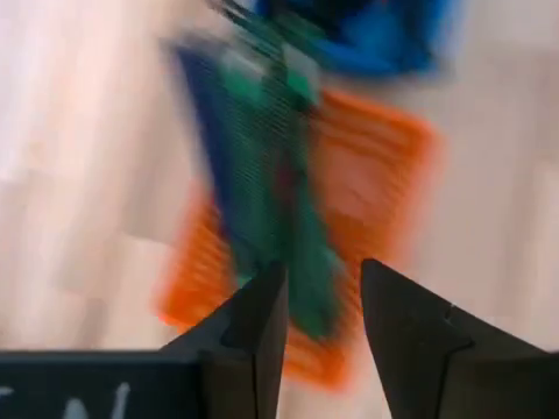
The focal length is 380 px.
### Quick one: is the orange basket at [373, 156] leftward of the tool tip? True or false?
false

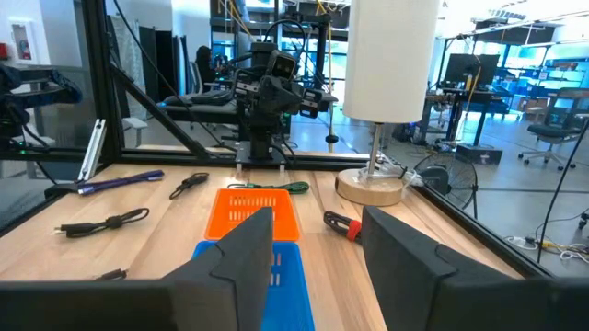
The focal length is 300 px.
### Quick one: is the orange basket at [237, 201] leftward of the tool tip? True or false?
true

